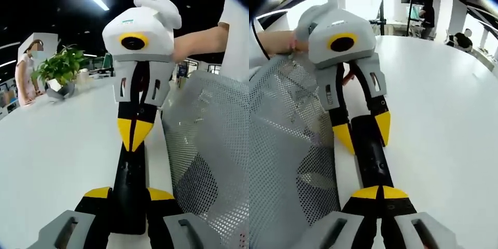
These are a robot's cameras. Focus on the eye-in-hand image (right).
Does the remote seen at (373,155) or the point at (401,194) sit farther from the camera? The remote seen at (373,155).
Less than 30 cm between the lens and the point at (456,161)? Yep.
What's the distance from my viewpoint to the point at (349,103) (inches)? 8.2 in.
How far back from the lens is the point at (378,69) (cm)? 13.0 cm.
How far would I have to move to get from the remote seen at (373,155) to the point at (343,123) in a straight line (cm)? 5.7 cm.
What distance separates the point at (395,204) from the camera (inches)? 2.5 in.
